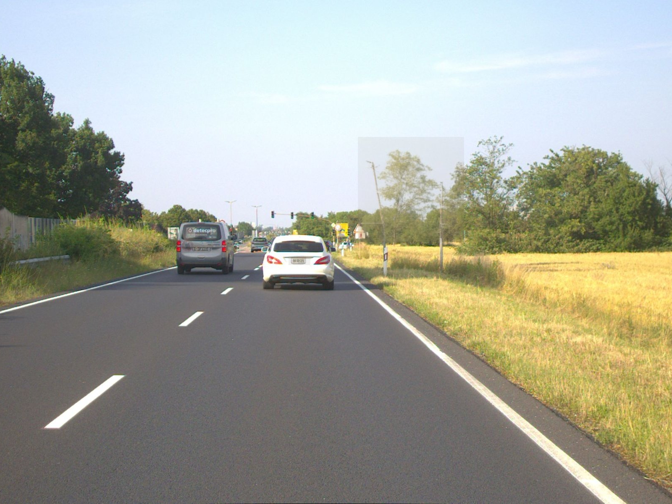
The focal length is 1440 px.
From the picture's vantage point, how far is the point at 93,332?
21232 mm

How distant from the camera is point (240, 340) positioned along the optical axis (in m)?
20.0

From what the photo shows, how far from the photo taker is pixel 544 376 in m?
14.5

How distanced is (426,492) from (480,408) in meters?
4.23

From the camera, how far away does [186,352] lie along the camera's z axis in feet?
59.2

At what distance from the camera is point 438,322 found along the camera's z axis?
24.7 m

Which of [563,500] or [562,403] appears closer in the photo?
[563,500]

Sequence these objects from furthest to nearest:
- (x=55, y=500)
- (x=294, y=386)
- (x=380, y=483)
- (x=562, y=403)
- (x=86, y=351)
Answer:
(x=86, y=351) → (x=294, y=386) → (x=562, y=403) → (x=380, y=483) → (x=55, y=500)

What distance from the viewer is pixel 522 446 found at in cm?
1039

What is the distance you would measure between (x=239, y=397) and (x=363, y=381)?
2005 mm

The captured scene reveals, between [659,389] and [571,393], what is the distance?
1.54m

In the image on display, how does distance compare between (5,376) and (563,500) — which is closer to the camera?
(563,500)

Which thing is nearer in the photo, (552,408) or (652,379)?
(552,408)

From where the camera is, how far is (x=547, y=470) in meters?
9.35

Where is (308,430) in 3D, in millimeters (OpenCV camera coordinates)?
(-208, 1367, 11091)

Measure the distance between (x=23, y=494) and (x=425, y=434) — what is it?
3633 mm

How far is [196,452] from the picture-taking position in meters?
10.0

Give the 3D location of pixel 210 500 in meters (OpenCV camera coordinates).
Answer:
(-0.72, 1.41, 8.25)

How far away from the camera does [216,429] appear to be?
11.1 metres

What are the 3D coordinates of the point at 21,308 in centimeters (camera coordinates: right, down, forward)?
(-597, 106, 2723)

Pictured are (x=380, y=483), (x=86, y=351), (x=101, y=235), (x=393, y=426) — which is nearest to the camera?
(x=380, y=483)

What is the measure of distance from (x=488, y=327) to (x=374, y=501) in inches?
599

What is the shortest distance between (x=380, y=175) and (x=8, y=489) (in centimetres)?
5278
